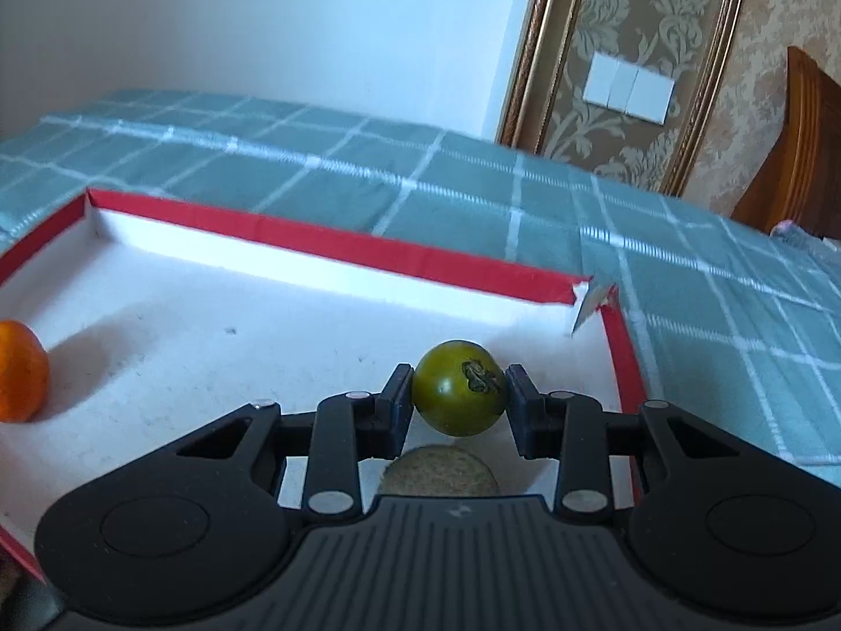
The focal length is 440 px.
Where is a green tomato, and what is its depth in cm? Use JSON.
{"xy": [459, 386], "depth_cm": 12.1}
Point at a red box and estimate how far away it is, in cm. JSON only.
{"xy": [324, 239], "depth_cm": 20.9}
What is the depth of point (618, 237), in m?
0.351
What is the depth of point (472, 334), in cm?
21.1
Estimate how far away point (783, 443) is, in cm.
18.6
